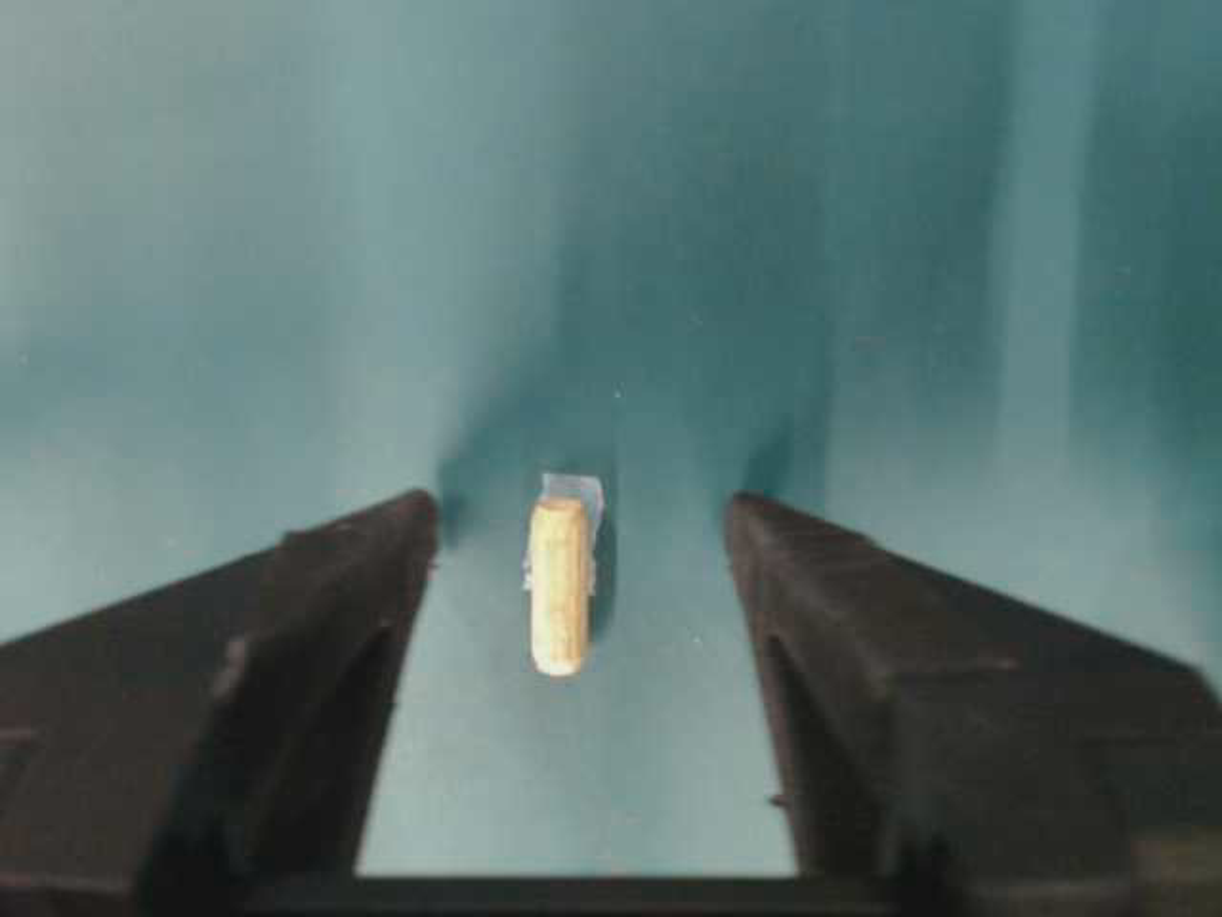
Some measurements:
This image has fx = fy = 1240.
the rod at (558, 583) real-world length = 2.6 centimeters
